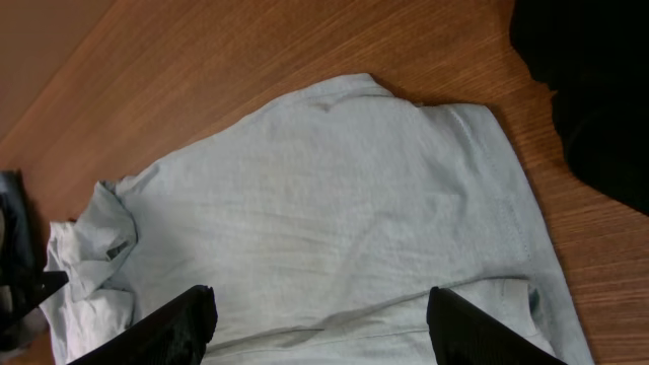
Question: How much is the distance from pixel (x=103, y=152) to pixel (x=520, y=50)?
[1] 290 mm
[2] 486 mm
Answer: [2]

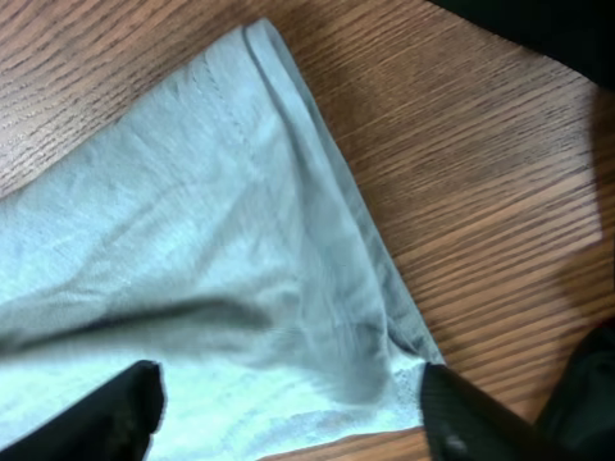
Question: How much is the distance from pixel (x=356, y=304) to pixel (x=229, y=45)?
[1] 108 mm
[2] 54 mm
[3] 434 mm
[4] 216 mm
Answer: [1]

